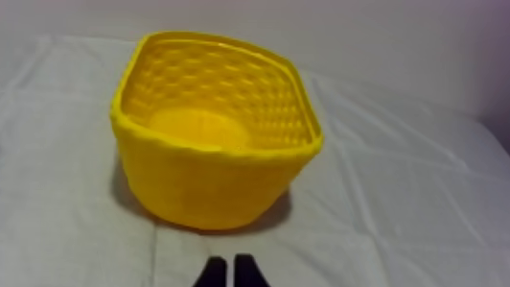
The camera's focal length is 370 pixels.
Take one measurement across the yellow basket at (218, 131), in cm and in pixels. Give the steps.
Physical size ≈ 16.2 cm
Edge pixels: (114, 96), (302, 167)
Size in pixels = √((302 − 114)² + (167 − 96)²) = 201 px
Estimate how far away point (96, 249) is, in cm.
29.8
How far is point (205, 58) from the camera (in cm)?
43.2
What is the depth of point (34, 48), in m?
0.510
